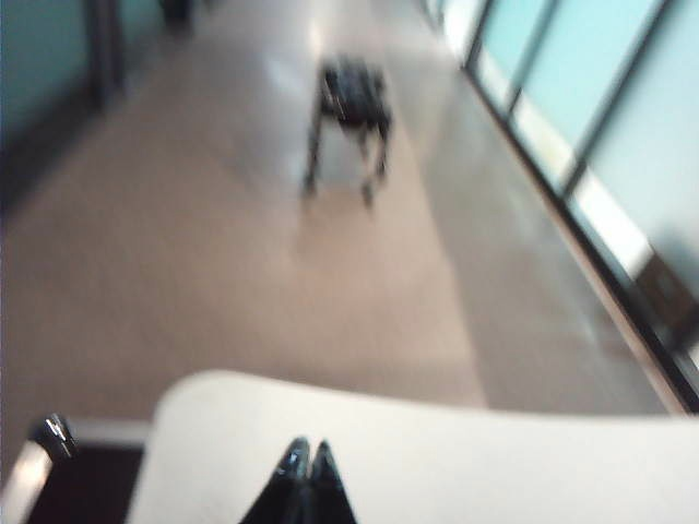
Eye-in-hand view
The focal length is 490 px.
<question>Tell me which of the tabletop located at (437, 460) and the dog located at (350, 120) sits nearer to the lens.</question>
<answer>the tabletop</answer>
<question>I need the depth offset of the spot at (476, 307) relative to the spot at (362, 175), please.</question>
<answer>approximately -2.1 feet</answer>
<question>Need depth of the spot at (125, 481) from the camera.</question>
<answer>approximately 2.0 feet</answer>
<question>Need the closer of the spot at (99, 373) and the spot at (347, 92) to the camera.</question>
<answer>the spot at (99, 373)</answer>
